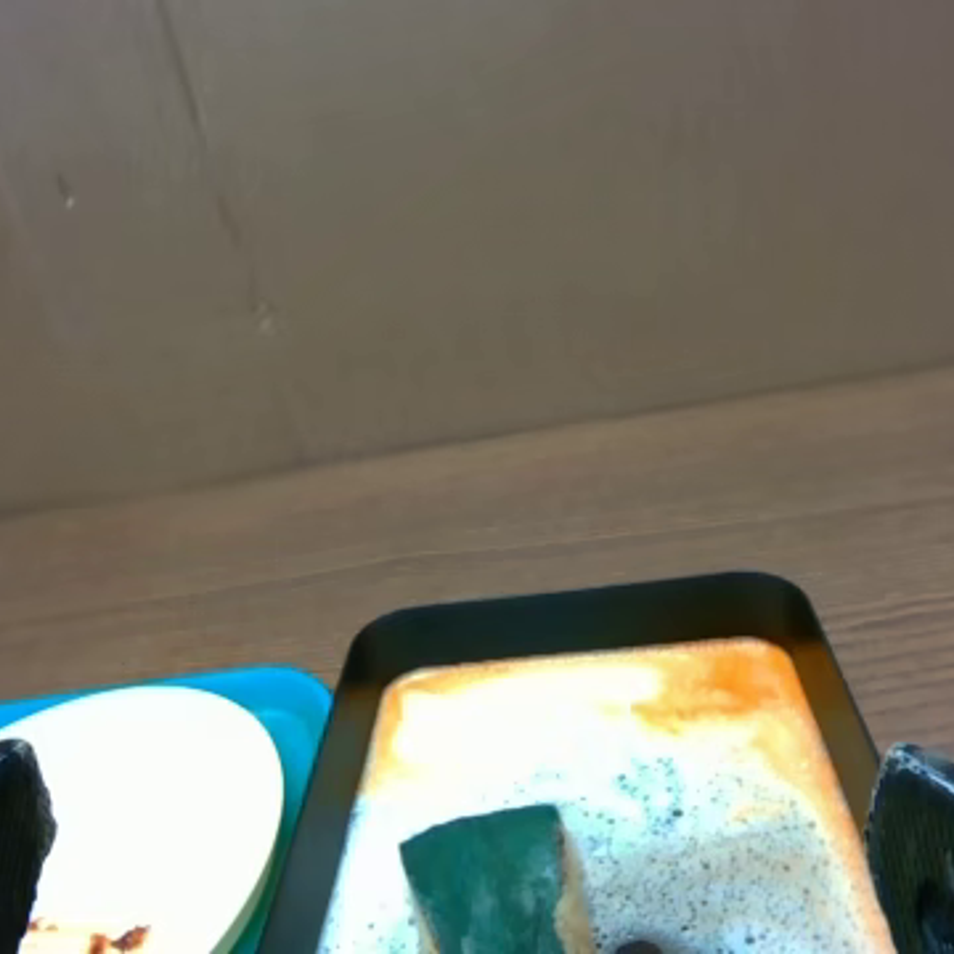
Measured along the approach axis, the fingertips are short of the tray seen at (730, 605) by 253 mm.
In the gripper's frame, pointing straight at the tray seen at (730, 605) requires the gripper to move down.
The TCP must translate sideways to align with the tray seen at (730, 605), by 121 mm to the right.
